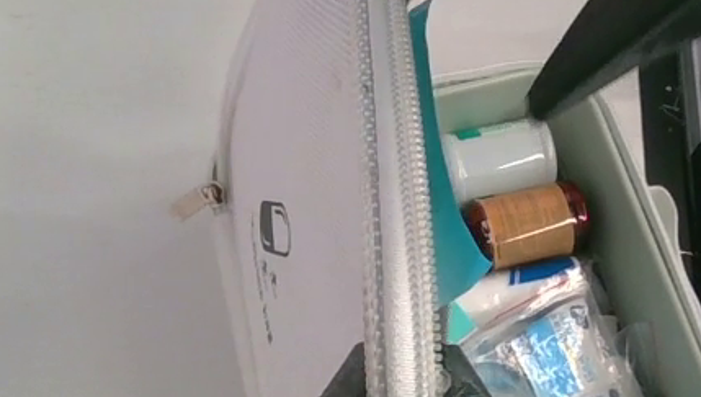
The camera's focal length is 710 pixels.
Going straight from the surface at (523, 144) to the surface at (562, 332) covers 115 millimeters.
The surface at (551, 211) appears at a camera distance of 404 millimeters.
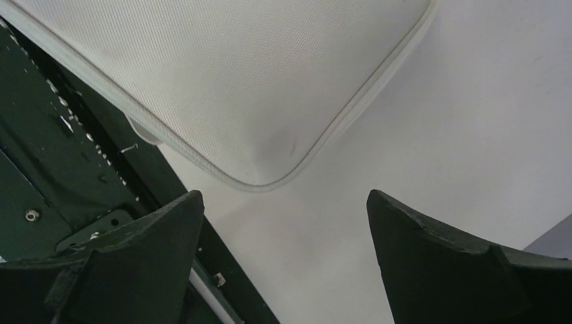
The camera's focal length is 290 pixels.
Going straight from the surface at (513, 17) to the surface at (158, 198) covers 443 millimeters.
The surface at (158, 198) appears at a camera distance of 283 millimeters.
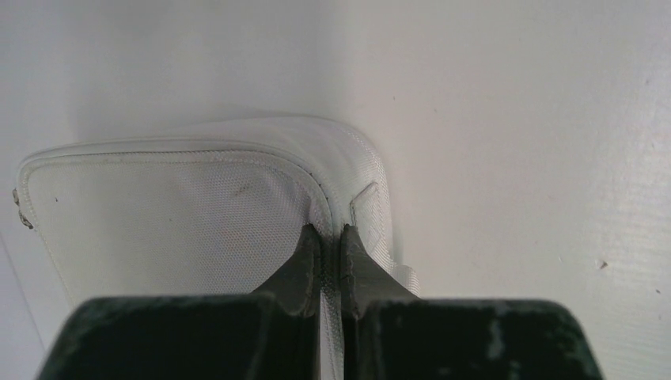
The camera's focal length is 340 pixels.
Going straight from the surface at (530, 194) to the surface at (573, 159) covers 26 millimeters.
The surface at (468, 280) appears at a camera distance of 214 millimeters.
